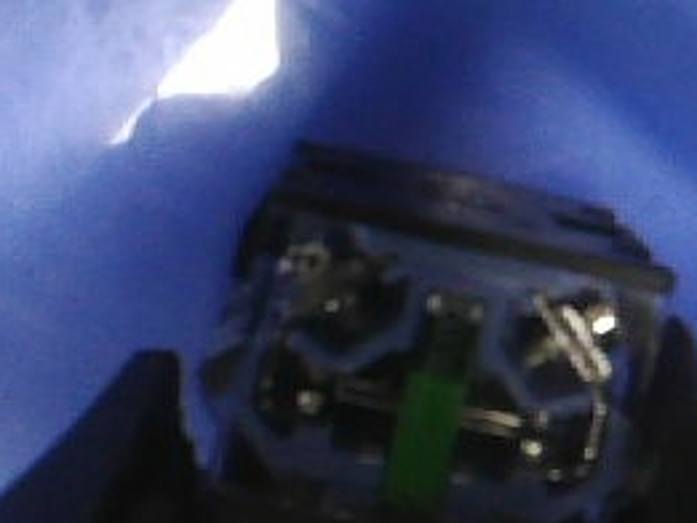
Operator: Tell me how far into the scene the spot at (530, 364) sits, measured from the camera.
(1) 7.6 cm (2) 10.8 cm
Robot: 2
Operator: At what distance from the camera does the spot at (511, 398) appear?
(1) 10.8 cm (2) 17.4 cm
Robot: 1
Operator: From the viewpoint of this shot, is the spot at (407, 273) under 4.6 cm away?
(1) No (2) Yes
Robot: 1
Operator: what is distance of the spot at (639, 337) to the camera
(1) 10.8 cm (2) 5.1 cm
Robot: 1
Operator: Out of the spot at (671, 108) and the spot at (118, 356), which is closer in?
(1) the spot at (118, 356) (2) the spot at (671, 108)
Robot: 2
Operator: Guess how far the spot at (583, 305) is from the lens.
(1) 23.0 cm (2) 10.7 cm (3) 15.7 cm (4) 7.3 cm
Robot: 2
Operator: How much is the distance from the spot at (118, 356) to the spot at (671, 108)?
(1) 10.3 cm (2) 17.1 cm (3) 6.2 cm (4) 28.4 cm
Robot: 3
